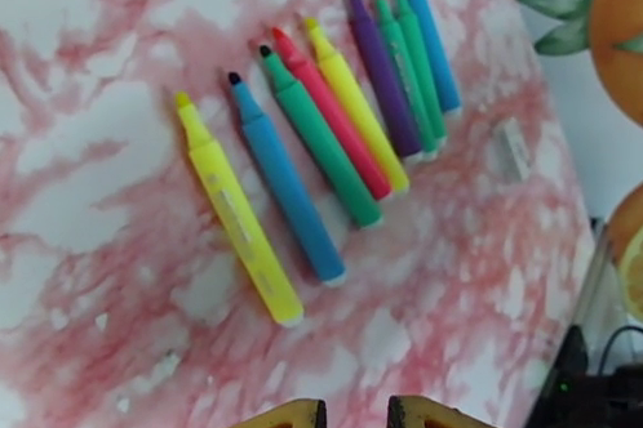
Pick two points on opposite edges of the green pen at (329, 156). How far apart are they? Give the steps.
Physical span ~ 12.0 cm
Edge pixels: (260, 46), (372, 224)
Span in pixels = sqrt((372 - 260)**2 + (224 - 46)**2) = 210 px
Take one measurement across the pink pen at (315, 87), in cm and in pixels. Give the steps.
Physical span ~ 11.9 cm
Edge pixels: (275, 27), (386, 194)
Span in pixels = sqrt((386 - 275)**2 + (194 - 27)**2) = 201 px
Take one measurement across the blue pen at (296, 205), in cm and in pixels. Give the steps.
Physical span ~ 12.3 cm
Edge pixels: (228, 73), (336, 283)
Span in pixels = sqrt((336 - 228)**2 + (283 - 73)**2) = 236 px
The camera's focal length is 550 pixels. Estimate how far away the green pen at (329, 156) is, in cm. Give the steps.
Depth = focal length * physical span / span in pixels = 550 * 12.0 / 210 = 31.4 cm
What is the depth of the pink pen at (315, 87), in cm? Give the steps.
Depth = focal length * physical span / span in pixels = 550 * 11.9 / 201 = 32.6 cm
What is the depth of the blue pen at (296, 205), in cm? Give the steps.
Depth = focal length * physical span / span in pixels = 550 * 12.3 / 236 = 28.7 cm
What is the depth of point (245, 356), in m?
0.247
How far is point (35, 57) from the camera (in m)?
0.193
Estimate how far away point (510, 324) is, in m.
0.454
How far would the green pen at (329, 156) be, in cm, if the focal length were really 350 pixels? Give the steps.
Depth = focal length * physical span / span in pixels = 350 * 12.0 / 210 = 20.0 cm
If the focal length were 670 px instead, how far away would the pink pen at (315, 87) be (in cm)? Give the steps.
Depth = focal length * physical span / span in pixels = 670 * 11.9 / 201 = 39.7 cm
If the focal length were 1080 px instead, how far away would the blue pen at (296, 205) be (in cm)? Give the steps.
Depth = focal length * physical span / span in pixels = 1080 * 12.3 / 236 = 56.3 cm
